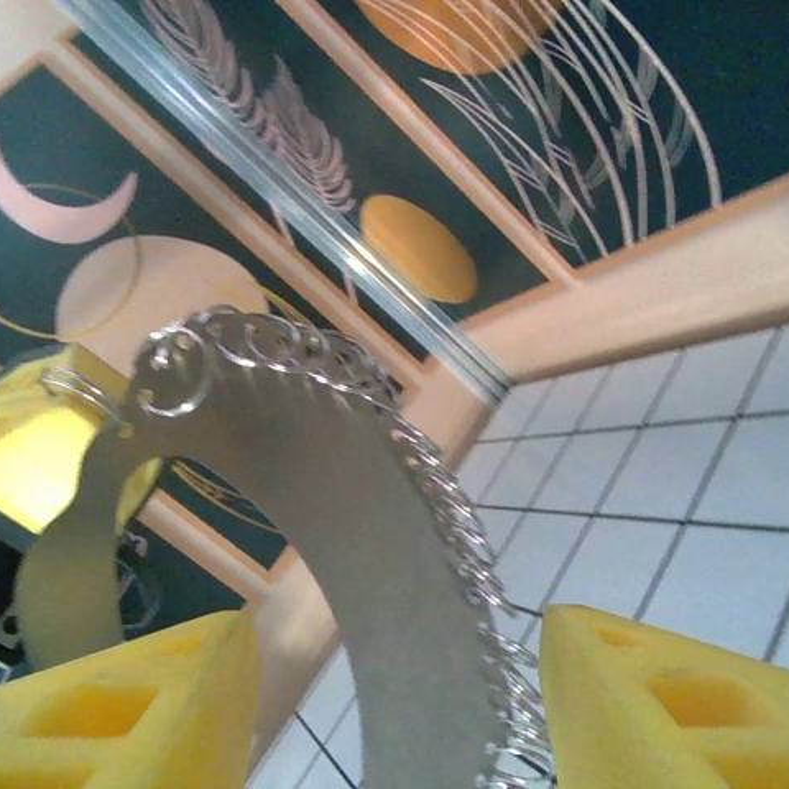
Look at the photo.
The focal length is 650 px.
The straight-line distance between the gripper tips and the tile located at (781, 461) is 44.5 cm.
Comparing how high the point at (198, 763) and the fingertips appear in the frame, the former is lower.
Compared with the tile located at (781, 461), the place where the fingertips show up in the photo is lower.
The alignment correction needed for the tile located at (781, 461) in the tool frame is 27.1 cm to the right and 16.3 cm down.
